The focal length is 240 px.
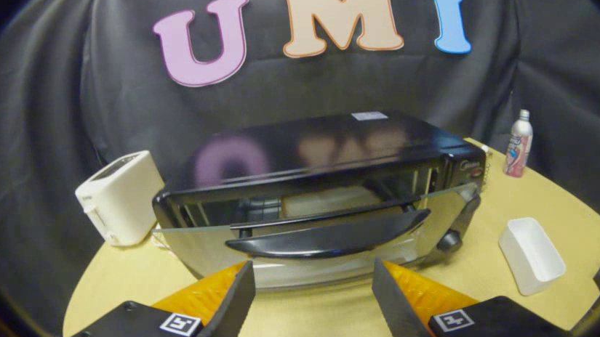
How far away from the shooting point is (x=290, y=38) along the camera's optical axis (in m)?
0.547

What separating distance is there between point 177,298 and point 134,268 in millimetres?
385

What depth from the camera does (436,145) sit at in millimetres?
217

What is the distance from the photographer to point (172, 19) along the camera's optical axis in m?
0.480

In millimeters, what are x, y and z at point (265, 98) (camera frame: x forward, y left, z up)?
(628, 98, 221)

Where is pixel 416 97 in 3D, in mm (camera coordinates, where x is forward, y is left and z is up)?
(669, -369, 264)

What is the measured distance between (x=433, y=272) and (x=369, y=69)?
60.7 cm

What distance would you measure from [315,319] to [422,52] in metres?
0.815

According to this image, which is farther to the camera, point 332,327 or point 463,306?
point 332,327

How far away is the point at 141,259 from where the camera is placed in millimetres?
356

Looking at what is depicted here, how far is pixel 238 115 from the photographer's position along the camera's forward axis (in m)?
0.643

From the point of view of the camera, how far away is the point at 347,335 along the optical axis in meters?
0.203

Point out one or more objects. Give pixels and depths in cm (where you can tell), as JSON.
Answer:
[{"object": "white rectangular container", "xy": [531, 255]}, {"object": "small bottle", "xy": [518, 144], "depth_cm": 41.0}, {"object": "black toaster oven", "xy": [318, 155], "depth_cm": 22.7}, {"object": "white toaster", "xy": [121, 197], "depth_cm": 34.7}, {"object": "dark bar handle", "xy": [329, 239]}]

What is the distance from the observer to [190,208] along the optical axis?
0.205m

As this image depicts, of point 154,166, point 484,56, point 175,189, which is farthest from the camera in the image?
point 484,56

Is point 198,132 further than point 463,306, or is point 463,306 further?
point 198,132

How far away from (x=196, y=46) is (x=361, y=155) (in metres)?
0.602

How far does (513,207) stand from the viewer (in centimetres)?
34.0
